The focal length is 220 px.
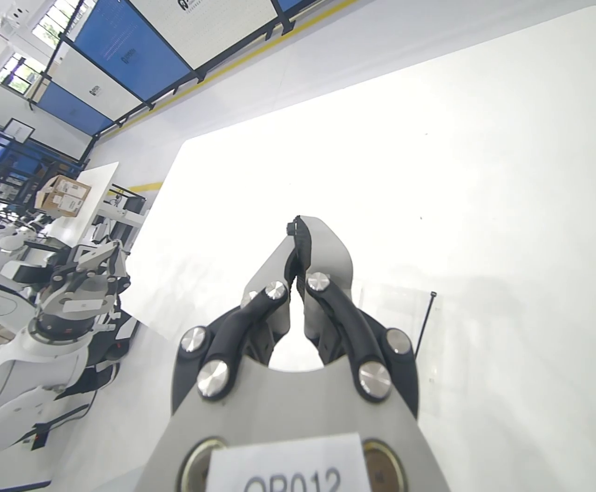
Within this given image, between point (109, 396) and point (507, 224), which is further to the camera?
point (109, 396)

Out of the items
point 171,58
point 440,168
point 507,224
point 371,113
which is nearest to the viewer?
point 507,224

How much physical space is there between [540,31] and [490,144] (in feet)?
0.623

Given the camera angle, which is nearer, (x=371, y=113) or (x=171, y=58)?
(x=371, y=113)

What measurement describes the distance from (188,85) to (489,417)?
141.43 inches

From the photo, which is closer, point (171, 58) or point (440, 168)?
point (440, 168)

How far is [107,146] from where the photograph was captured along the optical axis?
3454mm

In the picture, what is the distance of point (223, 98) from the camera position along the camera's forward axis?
6.895 feet

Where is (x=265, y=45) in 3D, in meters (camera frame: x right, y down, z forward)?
(-0.354, -1.818, 1.987)

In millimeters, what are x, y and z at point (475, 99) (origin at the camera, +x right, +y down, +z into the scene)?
(245, -194, 297)

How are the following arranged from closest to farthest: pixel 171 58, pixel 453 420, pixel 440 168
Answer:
pixel 453 420, pixel 440 168, pixel 171 58

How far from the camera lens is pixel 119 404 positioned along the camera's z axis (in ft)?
4.965

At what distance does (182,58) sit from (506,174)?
10.839 ft

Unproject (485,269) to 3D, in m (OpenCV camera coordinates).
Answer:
(0.201, 0.037, 0.230)

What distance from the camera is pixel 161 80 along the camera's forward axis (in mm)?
2678

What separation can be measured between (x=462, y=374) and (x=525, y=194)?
0.207m

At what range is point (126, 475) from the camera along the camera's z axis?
4.258ft

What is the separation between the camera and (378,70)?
4.202 ft

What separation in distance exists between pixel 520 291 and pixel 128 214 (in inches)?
75.69

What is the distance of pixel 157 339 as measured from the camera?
152.7 cm

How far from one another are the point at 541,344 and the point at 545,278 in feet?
0.205

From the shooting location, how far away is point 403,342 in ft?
0.235

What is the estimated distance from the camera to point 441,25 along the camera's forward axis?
1.164 m
